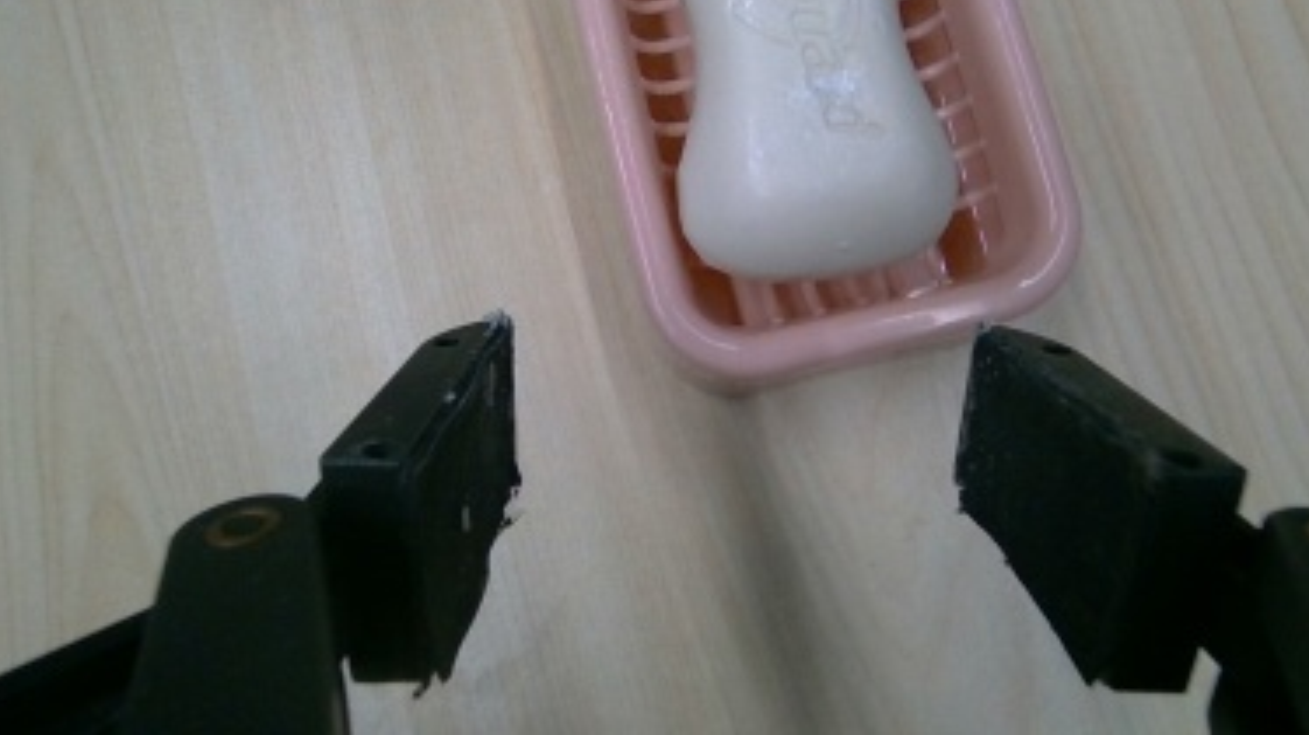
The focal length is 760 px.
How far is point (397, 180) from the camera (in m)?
0.180
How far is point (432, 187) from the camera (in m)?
0.180
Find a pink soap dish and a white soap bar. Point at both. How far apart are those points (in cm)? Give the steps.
Pink soap dish: pixel (754, 334), depth ≈ 14.2 cm
White soap bar: pixel (817, 162), depth ≈ 13.1 cm
Gap in the image plane ≈ 3.1 cm
Depth gap = 14.2 − 13.1 = 1.1 cm
Distance = √(gap in the image plane² + depth gap²) = √(3.1² + 1.1²) = 3.3 cm
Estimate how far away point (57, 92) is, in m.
0.187
